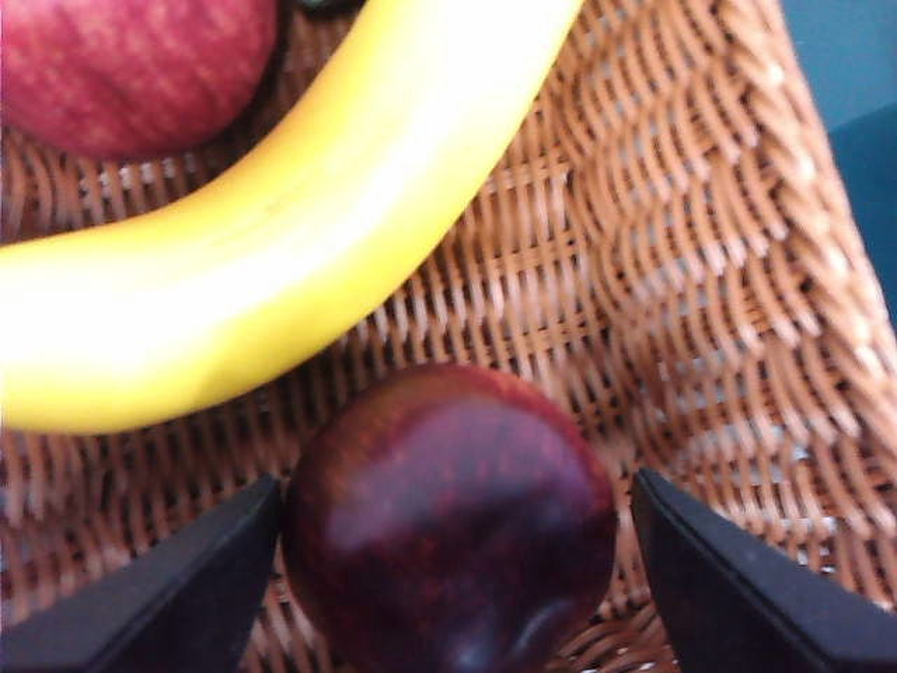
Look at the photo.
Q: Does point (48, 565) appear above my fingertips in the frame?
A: No.
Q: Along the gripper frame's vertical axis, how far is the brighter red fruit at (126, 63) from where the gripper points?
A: It's 0.077 m up in the gripper's frame.
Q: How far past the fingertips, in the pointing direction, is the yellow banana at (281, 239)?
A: 0.016 m.
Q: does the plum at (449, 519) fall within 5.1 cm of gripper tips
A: Yes.
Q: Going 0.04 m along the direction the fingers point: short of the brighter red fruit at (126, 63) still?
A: No.
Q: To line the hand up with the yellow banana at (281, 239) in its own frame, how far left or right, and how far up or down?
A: Shift 0.035 m left and 0.046 m up.
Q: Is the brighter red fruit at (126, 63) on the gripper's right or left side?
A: My answer: left.
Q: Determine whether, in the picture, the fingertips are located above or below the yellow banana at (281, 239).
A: In the picture, the fingertips are below the yellow banana at (281, 239).
